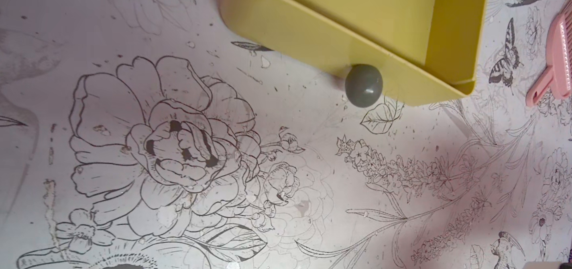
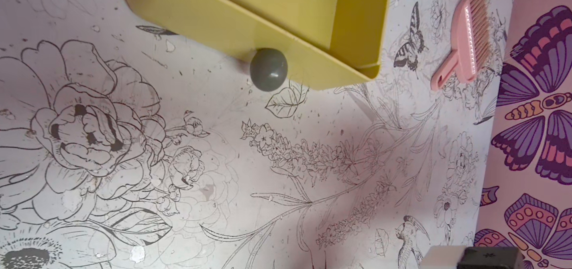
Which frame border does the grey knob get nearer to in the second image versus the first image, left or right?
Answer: Left
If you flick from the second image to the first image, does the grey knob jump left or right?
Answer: Right
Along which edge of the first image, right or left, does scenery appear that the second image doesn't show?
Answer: Left
